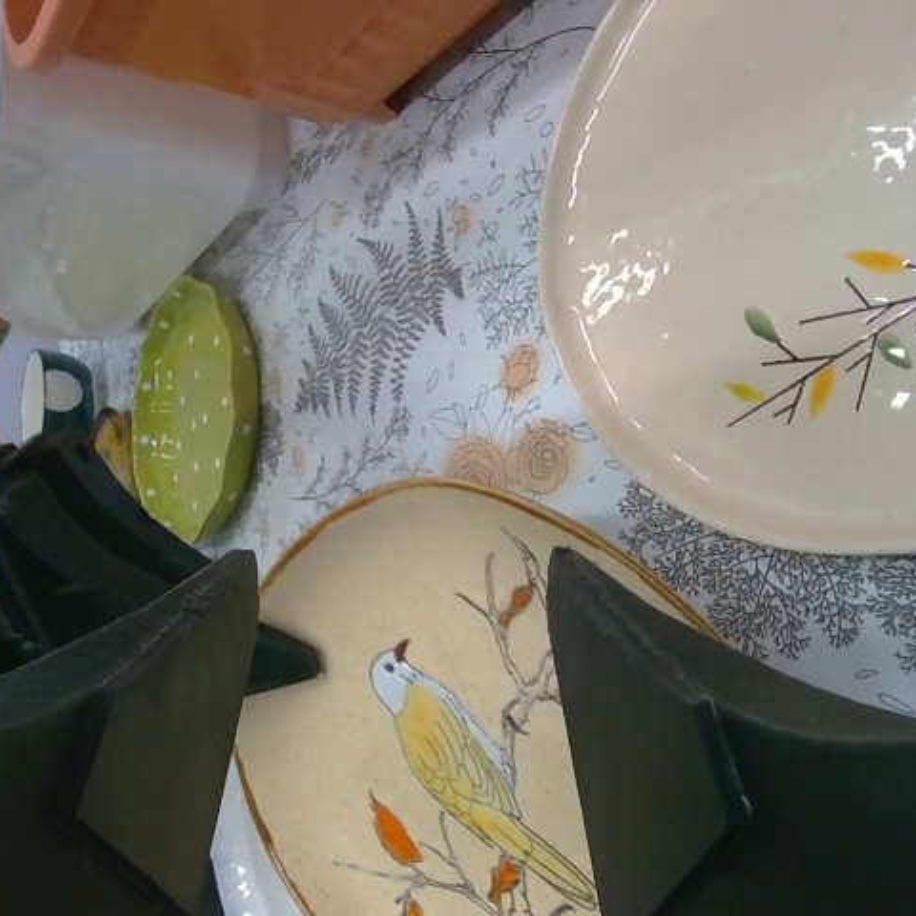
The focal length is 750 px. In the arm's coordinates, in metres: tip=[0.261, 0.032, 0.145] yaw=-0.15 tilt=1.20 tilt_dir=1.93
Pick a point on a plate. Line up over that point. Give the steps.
Plate: pixel (779, 239)
Going straight down, the gripper lands at: (745, 549)
Offset right in the picture ≈ 0.018 m
Offset up in the picture ≈ 0.092 m
Picture right, in the arm's axes = (cos(yaw), sin(yaw)) = (cos(-0.15), sin(-0.15)) = (0.989, -0.149)
Picture up, in the arm's axes = (-sin(yaw), cos(yaw)) = (0.149, 0.989)
Move = offset right × picture right + offset up × picture up = 0.018 × (0.989, -0.149) + 0.092 × (0.149, 0.989) = (0.032, 0.088) m
New position = tip + move = (0.261, 0.032) + (0.032, 0.088) = (0.293, 0.120) m
Distance to move = √(0.032² + 0.088²) = 0.094 m
Lined up already (within 0.02 m)? 0.094 ≥ 0.02, so no
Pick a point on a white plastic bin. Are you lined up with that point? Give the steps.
White plastic bin: pixel (79, 182)
Going straight down, the gripper lands at: (745, 549)
Offset right in the picture ≈ -0.298 m
Offset up in the picture ≈ 0.193 m
Picture right, in the arm's axes = (cos(yaw), sin(yaw)) = (cos(-0.15), sin(-0.15)) = (0.989, -0.149)
Picture up, in the arm's axes = (-sin(yaw), cos(yaw)) = (0.149, 0.989)
Move = offset right × picture right + offset up × picture up = -0.298 × (0.989, -0.149) + 0.193 × (0.149, 0.989) = (-0.266, 0.235) m
New position = tip + move = (0.261, 0.032) + (-0.266, 0.235) = (-0.005, 0.267) m
Distance to move = √((-0.266)² + 0.235²) = 0.355 m
Lined up (within 0.02 m)? 0.355 ≥ 0.02, so no
